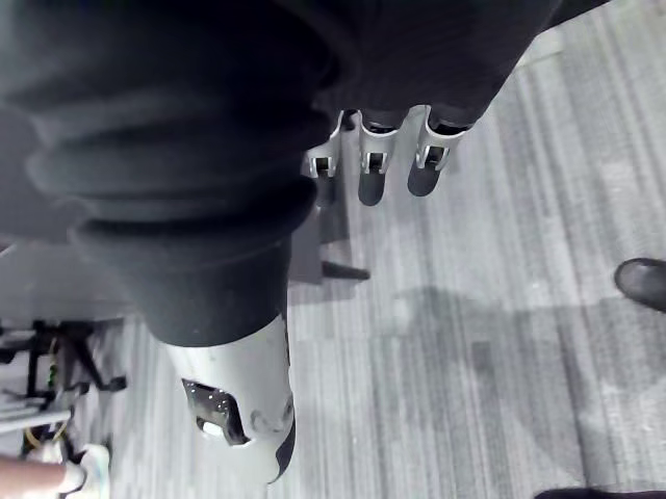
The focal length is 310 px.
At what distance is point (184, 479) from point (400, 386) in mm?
768

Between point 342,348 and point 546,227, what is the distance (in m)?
0.468

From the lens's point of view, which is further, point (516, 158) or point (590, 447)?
point (516, 158)

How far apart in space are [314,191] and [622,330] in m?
0.622

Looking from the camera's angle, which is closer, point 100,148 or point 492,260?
point 100,148

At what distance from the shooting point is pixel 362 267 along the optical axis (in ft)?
2.399

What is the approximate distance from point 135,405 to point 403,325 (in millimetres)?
1054

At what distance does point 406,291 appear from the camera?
66.5 cm

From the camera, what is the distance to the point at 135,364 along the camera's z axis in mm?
1176

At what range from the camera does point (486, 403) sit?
1.813ft

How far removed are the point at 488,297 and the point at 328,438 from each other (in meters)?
0.462

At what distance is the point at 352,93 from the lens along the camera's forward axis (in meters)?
0.061

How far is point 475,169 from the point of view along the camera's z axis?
631 millimetres

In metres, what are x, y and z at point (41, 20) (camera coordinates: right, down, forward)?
(-0.033, -0.028, 0.035)

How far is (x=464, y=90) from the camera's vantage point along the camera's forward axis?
71 millimetres

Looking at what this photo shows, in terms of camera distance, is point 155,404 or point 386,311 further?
point 155,404

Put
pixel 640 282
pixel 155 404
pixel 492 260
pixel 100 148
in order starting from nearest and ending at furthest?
pixel 100 148 < pixel 640 282 < pixel 492 260 < pixel 155 404

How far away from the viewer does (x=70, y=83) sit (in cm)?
3.5

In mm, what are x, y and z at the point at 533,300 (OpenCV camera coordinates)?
(361, 71, 541)

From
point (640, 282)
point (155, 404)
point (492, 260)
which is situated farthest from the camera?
point (155, 404)

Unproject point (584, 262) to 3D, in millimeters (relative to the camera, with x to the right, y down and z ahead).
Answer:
(425, 4, 511)

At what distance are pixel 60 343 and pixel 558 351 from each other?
1.463 metres

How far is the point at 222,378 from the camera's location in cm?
6.5
